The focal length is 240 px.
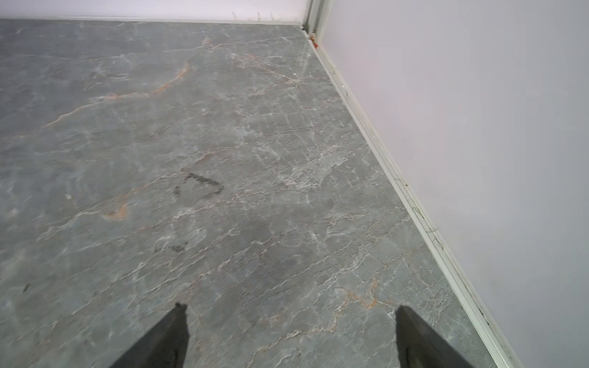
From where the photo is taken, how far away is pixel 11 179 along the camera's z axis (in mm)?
217

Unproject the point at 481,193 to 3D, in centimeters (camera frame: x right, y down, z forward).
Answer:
(21.3, 1.0, 27.7)

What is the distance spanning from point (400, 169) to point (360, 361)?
0.231m

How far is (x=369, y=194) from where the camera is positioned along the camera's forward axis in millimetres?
299

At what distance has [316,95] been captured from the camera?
0.372 meters

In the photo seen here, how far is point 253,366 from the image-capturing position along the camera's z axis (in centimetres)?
19.1

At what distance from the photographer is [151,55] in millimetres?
336

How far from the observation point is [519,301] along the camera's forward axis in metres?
0.259

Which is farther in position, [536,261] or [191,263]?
[536,261]

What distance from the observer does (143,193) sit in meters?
0.239

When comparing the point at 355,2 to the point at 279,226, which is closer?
the point at 279,226

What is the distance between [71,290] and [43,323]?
0.077ft

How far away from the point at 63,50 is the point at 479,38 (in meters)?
0.494

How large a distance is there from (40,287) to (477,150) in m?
0.428

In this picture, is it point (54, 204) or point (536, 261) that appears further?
point (536, 261)

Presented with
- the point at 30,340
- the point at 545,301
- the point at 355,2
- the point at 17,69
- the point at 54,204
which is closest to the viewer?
the point at 30,340

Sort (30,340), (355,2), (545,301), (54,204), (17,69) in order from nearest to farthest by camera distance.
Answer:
1. (30,340)
2. (54,204)
3. (545,301)
4. (17,69)
5. (355,2)

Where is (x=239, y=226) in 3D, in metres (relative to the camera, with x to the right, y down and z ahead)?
(-0.056, 0.041, 0.244)

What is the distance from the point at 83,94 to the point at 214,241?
235 millimetres

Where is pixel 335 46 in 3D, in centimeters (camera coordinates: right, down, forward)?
(7.7, -24.4, 45.2)

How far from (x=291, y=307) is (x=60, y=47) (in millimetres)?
415

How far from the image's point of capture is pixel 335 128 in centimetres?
34.5

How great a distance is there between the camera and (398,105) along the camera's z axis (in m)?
0.356
